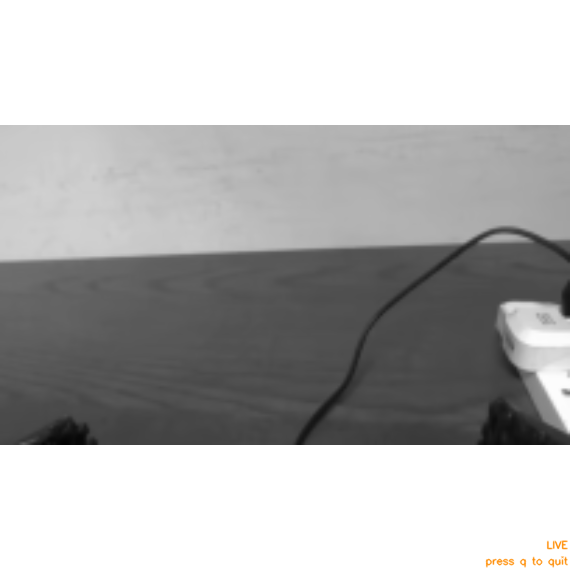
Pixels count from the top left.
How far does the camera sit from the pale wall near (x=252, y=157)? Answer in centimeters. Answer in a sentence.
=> The camera depth at the pale wall near (x=252, y=157) is 57.6 centimeters.
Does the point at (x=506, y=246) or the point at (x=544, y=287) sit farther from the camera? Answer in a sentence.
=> Of the point at (x=506, y=246) and the point at (x=544, y=287), the camera is farther from the point at (x=506, y=246).
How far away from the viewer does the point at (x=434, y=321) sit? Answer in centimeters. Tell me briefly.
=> The camera depth at the point at (x=434, y=321) is 42.4 centimeters.
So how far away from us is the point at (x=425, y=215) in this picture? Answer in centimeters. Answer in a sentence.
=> Along the camera's viewing axis, the point at (x=425, y=215) is 56.8 centimeters out.
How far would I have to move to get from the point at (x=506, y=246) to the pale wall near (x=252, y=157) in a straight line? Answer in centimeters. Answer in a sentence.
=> The distance from the point at (x=506, y=246) to the pale wall near (x=252, y=157) is 37.5 centimeters.
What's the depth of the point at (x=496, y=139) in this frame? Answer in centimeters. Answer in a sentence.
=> Seen from the camera, the point at (x=496, y=139) lies at a depth of 50.9 centimeters.
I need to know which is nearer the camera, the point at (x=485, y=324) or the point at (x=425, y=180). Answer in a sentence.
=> When the point at (x=485, y=324) and the point at (x=425, y=180) are compared by distance to the camera, the closer is the point at (x=485, y=324).
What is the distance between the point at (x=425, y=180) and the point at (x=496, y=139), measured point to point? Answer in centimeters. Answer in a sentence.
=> Taking depth into account, the point at (x=425, y=180) and the point at (x=496, y=139) are 9.4 centimeters apart.
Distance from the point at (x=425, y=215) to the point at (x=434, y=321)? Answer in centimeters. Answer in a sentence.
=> A straight line from the point at (x=434, y=321) to the point at (x=425, y=215) would be 20.3 centimeters long.
